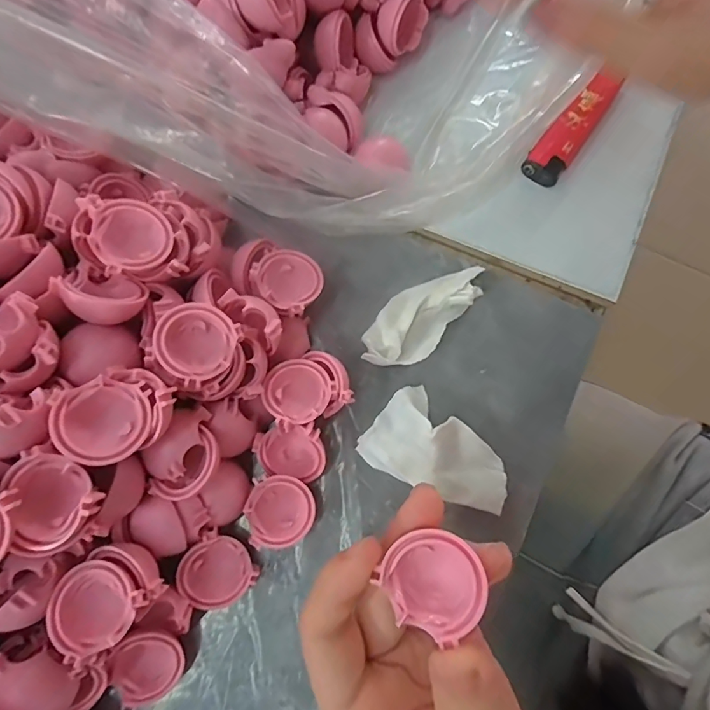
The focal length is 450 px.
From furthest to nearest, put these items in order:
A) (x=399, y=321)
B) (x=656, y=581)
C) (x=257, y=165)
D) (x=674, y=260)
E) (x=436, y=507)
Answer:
(x=674, y=260), (x=656, y=581), (x=399, y=321), (x=257, y=165), (x=436, y=507)

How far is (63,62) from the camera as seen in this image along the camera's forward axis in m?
0.18

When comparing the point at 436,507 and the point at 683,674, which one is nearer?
the point at 436,507

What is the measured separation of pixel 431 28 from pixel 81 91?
193mm

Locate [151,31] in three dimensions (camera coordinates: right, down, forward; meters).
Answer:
(-0.082, -0.130, 0.181)

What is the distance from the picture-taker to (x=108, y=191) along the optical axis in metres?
0.20

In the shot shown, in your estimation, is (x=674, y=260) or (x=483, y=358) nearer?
(x=483, y=358)

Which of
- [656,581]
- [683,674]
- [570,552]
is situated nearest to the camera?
[683,674]

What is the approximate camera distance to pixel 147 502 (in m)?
0.18

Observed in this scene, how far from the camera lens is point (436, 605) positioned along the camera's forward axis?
13.5cm

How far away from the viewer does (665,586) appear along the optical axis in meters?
0.30

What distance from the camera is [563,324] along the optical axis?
22.0 cm

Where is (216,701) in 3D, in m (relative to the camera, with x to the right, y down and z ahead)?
(-0.058, 0.144, 0.188)

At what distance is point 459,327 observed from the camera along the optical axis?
225 millimetres

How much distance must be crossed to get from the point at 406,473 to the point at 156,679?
0.13m

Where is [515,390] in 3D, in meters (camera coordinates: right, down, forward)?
(0.077, 0.017, 0.217)

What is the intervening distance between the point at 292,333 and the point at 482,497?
11.5 centimetres

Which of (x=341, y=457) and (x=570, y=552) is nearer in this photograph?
(x=341, y=457)

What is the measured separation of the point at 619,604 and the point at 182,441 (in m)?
0.30

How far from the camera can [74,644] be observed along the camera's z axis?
0.15 metres

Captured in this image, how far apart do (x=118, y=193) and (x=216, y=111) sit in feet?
0.20

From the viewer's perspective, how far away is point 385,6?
0.747 ft

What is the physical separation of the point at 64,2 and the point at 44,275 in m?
0.11
